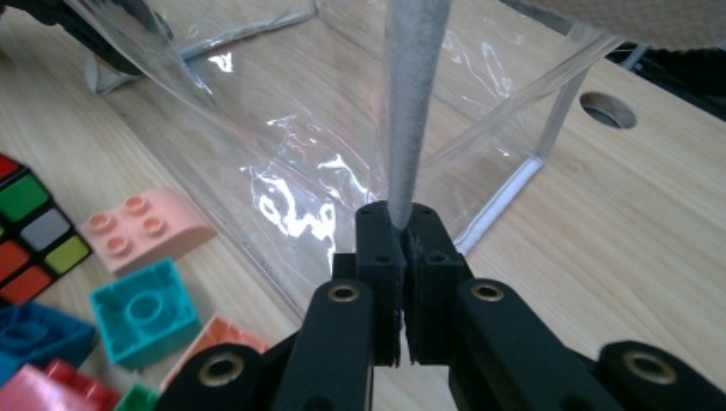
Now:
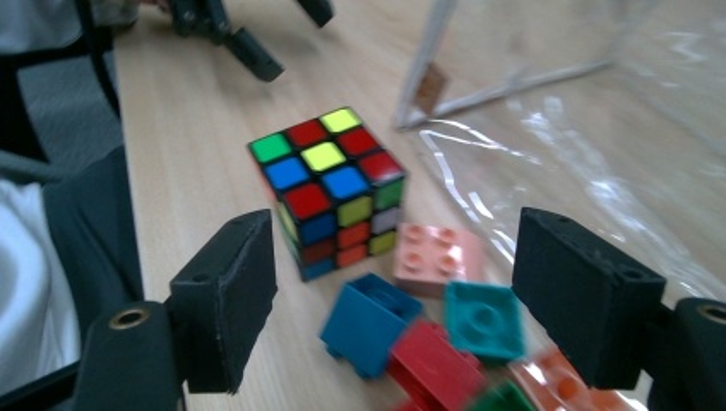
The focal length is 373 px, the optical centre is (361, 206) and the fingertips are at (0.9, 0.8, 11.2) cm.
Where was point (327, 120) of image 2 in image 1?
out of view
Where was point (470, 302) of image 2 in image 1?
[130, 297]
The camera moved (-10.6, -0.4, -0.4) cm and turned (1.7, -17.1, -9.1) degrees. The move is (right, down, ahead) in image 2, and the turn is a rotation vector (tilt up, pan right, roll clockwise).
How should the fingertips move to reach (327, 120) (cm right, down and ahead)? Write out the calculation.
Match in image 1: out of view, so can't triangulate
Estimated depth ≈ 18.4 cm
Right of the camera = (x - centre x) * depth / focal length = (327 - 361) * 18.4 / 373 = -1.7 cm
Down from the camera = (y - centre y) * depth / focal length = (120 - 206) * 18.4 / 373 = -4.2 cm
From the fingertips = (right, down, depth) - fingertips = (-1.7, -4.2, 18.4) - (0.9, 0.8, 11.2) = (-2.6, -5.0, 7.2) cm
If I closed now, would that point be between the fingertips? no
